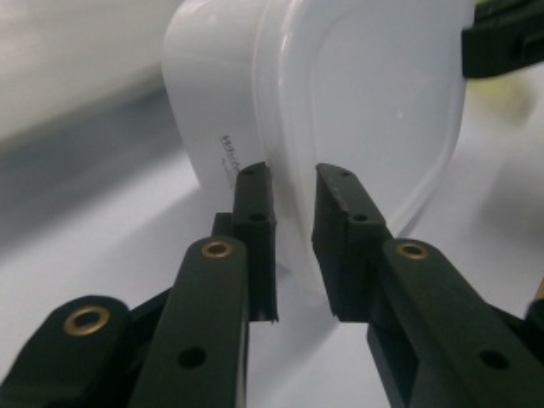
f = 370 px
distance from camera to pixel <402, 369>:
68 mm.
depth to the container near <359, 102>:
138 mm.
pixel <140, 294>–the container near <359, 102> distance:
120 mm.
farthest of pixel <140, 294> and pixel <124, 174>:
Pixel <124, 174>.
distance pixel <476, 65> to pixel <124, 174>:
182 mm.
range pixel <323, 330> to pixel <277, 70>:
124 mm.
